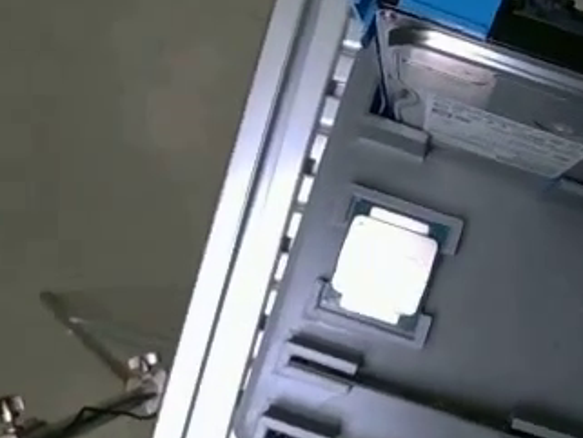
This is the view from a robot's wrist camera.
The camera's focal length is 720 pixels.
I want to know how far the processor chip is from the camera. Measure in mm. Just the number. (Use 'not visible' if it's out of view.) 327
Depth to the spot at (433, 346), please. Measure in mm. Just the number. 332
